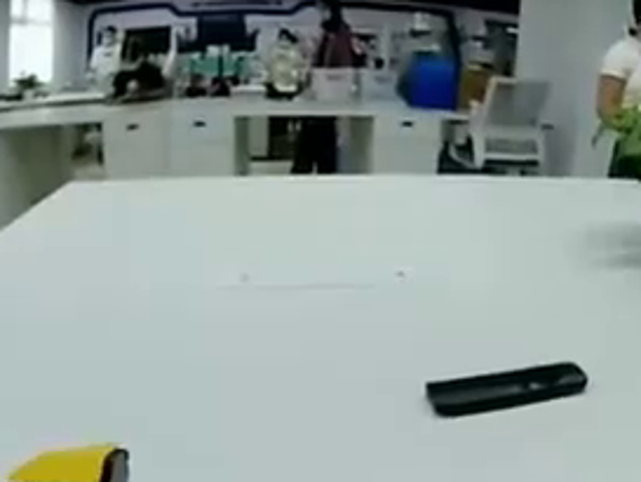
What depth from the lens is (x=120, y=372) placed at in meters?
0.44

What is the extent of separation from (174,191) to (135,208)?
0.13m

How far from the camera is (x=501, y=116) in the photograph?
2605 millimetres

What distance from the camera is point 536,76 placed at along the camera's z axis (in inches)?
116.38

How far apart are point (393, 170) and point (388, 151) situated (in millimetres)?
111

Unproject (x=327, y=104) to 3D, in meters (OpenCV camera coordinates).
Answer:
(0.031, -0.804, 2.877)

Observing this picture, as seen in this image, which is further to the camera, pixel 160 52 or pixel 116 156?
pixel 160 52

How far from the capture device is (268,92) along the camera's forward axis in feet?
10.80

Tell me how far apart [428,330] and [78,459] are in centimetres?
45.8

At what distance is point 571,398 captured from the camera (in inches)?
15.20

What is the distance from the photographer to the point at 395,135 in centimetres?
269.0

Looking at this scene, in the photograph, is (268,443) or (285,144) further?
(285,144)

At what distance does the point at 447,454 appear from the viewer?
34.2 cm

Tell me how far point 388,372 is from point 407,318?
0.10 metres

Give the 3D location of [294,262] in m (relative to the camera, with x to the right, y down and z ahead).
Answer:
(-0.036, 0.030, 0.691)

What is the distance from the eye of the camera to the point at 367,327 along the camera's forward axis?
52.7cm

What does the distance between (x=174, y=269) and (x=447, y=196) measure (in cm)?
60.0

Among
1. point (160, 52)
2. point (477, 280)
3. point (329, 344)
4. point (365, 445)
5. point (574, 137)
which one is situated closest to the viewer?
point (365, 445)

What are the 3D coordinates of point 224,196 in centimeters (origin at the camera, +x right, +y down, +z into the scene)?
(-19.9, -8.9, 100.7)

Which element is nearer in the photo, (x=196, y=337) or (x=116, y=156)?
(x=196, y=337)

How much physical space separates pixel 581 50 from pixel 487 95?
0.65 m

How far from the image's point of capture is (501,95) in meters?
2.54

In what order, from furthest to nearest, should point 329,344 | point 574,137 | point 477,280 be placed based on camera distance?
1. point 574,137
2. point 477,280
3. point 329,344
